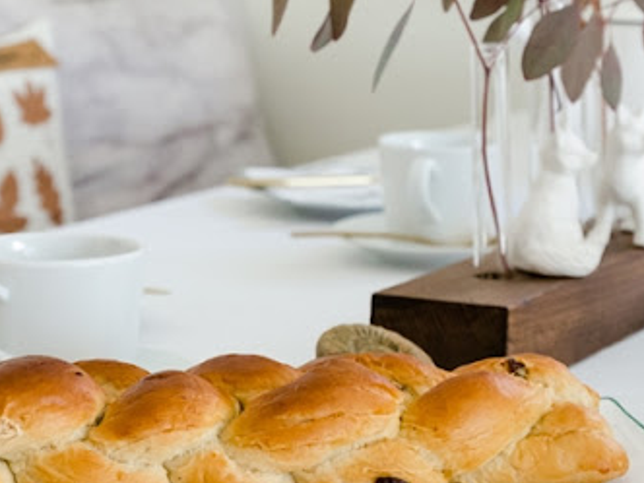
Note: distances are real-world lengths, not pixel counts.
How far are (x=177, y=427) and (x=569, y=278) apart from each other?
0.42 metres

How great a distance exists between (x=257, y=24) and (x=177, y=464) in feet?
7.05

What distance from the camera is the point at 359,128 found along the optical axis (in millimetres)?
2656

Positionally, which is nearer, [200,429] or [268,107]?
[200,429]

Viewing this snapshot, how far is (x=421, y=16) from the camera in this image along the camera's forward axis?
2516 mm

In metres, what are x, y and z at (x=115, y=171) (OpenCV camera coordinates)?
(-0.30, -0.10, 2.42)

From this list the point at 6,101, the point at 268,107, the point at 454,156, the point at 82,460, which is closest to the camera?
the point at 82,460

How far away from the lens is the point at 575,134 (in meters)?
1.05

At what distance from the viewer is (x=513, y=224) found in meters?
1.00

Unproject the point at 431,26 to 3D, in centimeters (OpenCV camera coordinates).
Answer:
(17, -33, 252)

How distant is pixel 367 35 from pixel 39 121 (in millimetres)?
593

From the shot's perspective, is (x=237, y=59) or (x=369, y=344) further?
(x=237, y=59)

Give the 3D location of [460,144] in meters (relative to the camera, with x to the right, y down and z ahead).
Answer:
(0.11, -0.08, 1.30)

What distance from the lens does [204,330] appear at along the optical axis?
1054mm

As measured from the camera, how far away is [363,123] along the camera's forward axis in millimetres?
2648

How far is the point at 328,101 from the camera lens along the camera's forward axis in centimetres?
268

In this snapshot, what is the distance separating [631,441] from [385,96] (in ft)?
6.32

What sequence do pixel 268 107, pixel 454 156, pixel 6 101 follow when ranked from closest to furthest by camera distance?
pixel 454 156, pixel 6 101, pixel 268 107

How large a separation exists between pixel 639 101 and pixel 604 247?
0.28 metres

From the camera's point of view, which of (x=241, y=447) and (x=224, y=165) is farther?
(x=224, y=165)

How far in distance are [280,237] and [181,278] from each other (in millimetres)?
171

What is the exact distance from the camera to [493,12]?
94 cm

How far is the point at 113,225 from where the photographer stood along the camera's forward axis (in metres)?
1.43
